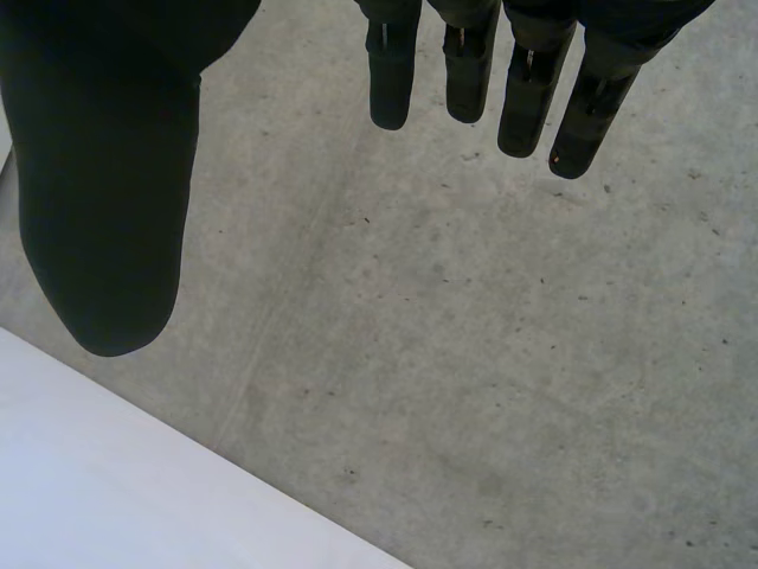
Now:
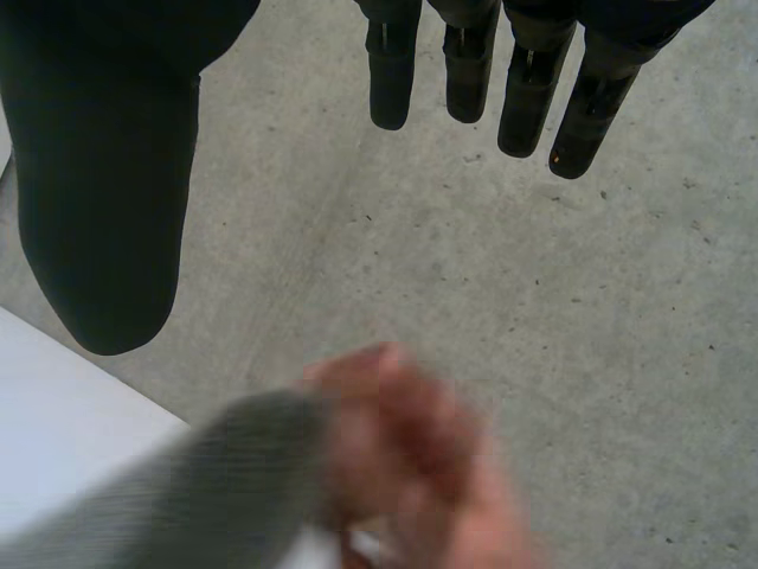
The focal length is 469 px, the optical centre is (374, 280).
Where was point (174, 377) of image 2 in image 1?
[173, 390]
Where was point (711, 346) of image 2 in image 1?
[724, 340]
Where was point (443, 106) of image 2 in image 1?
[440, 105]
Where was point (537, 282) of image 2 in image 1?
[542, 281]
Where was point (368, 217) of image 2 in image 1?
[367, 219]
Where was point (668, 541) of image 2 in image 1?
[688, 544]
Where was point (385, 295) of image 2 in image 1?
[386, 299]
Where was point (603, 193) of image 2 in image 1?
[606, 187]
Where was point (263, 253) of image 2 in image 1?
[260, 260]
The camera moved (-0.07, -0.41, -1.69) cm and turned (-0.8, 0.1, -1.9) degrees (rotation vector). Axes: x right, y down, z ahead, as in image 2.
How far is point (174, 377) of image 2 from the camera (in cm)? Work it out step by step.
In image 1: (173, 390)
Lens distortion: small
With the camera's turn undone = (173, 390) rotated by (0.8, -0.1, 1.9) degrees = (169, 376)
Disparity in x = 169 - 174 = -5 px, too small to triangulate
Depth by eye ≈ 76.6 cm
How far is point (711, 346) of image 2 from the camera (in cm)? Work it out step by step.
In image 1: (724, 340)
Lens distortion: small
With the camera's turn undone = (724, 340) rotated by (0.8, -0.1, 1.9) degrees = (720, 345)
Disparity in x = 720 - 711 = 9 px, too small to triangulate
Depth by eye ≈ 61.9 cm
